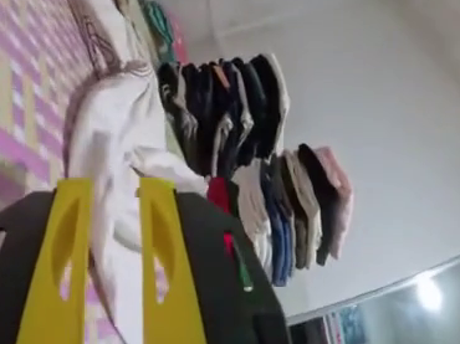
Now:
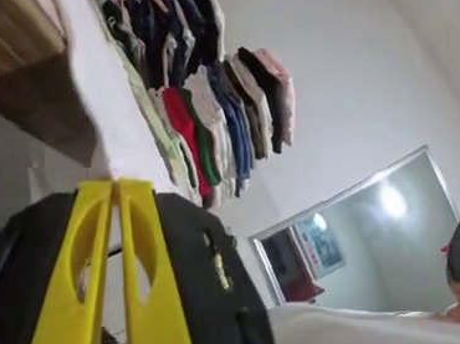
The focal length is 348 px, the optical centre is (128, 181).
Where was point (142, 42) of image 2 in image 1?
[195, 120]
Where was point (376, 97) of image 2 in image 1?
[433, 191]
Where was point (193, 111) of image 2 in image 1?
[237, 212]
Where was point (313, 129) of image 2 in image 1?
[364, 225]
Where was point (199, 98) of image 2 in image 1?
[246, 199]
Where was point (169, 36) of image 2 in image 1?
[226, 116]
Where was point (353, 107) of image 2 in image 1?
[408, 199]
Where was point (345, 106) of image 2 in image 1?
[399, 196]
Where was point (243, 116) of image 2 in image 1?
[290, 229]
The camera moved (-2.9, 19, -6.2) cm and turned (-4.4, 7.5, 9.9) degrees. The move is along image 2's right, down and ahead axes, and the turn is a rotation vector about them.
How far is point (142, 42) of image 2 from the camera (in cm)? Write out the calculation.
Same point in image 1: (195, 120)
Lens distortion: too large to triangulate
Estimated depth: about 120.6 cm
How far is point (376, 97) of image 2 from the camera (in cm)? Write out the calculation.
Same point in image 1: (433, 191)
Lens distortion: too large to triangulate
Estimated depth: about 205.7 cm
